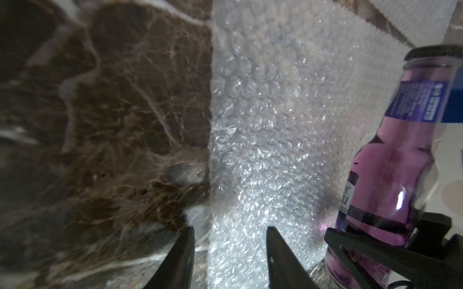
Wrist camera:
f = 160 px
If you stood behind the camera looking the way it points, which hand would be on the side of the bubble wrap seen at column 307, row 68: right or left? right
Was the camera aimed too far right to have the white tag seen at column 348, row 195 centred? no
Is the statement 'the white tag seen at column 348, row 195 is to the left of the gripper, as the camera sees it' true or false? false
In the picture, is moving to the purple bottle seen at column 394, row 160 from the centre a move towards or away from the left edge? away from
